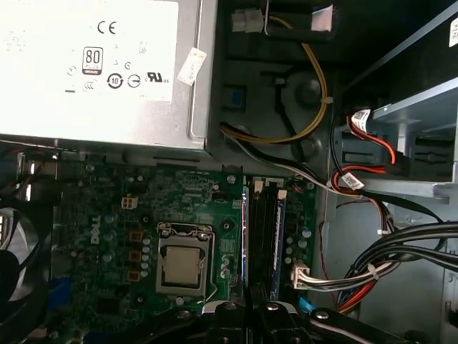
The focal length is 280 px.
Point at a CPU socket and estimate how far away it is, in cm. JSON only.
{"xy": [184, 258], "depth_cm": 25.6}
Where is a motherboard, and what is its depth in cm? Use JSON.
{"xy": [147, 236], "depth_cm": 26.0}
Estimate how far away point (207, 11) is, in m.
0.120
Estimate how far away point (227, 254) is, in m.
0.262
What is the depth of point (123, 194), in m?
0.262
